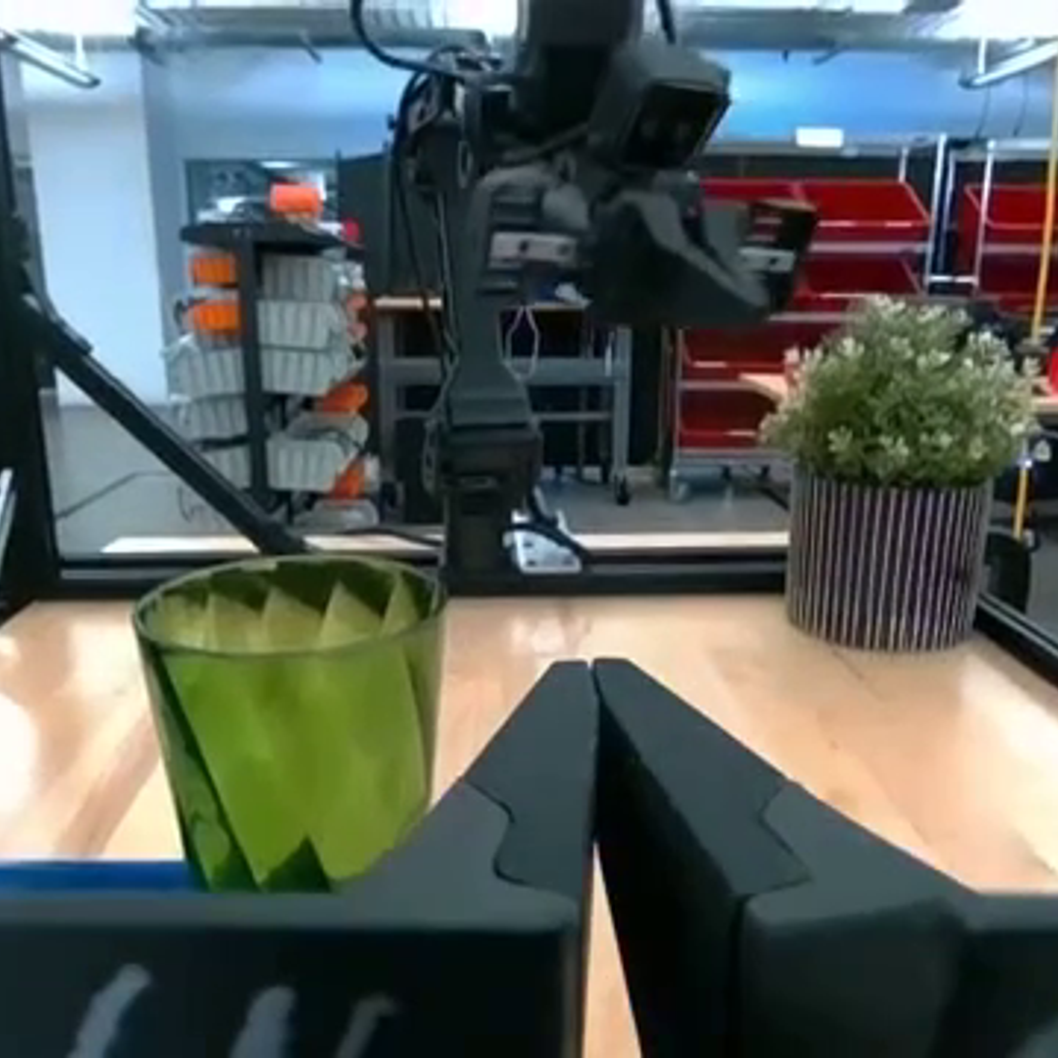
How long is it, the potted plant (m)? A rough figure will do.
Approximately 0.23 m.
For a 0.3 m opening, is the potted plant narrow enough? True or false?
True.
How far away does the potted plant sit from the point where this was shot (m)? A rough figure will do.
Approximately 0.60 m.
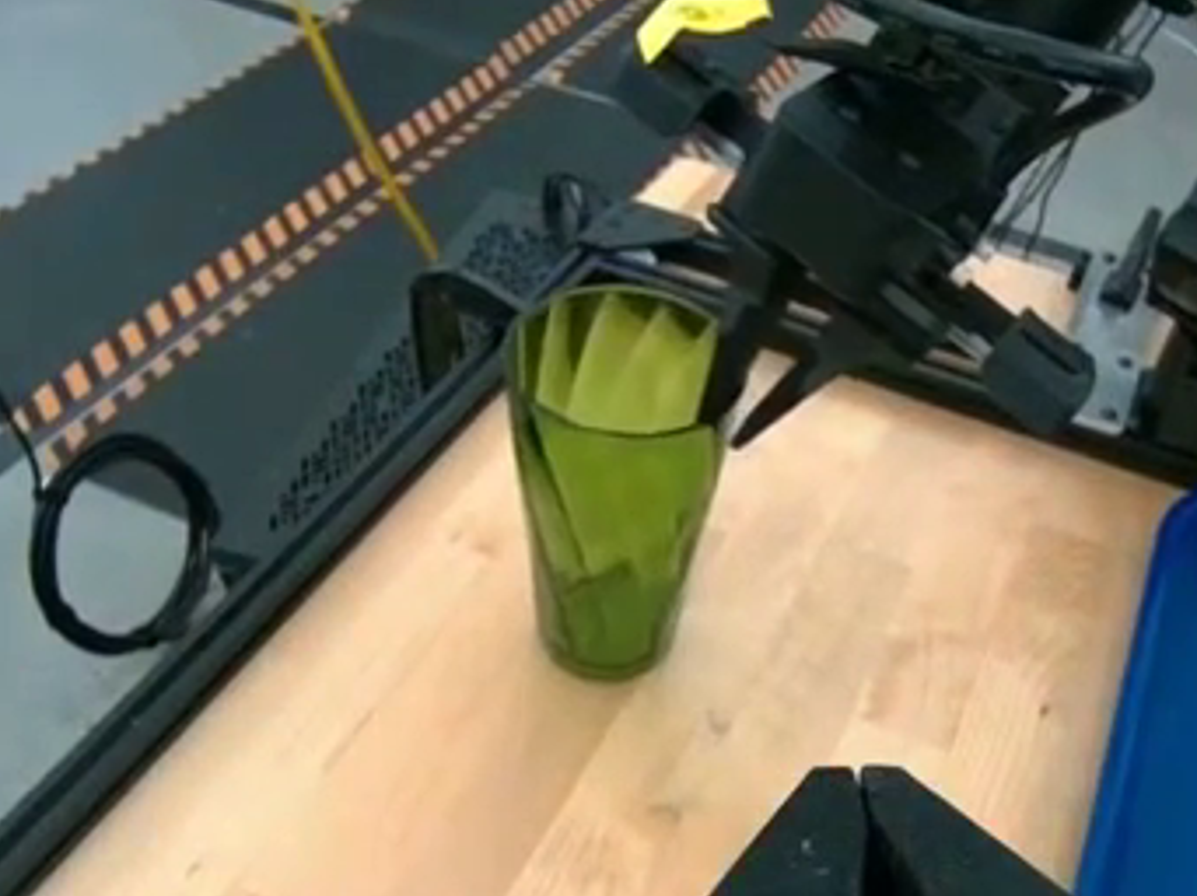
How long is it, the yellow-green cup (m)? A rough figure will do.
Approximately 0.17 m.
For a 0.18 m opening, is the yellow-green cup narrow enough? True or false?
True.
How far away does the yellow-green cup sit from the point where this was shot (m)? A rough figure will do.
Approximately 0.44 m.
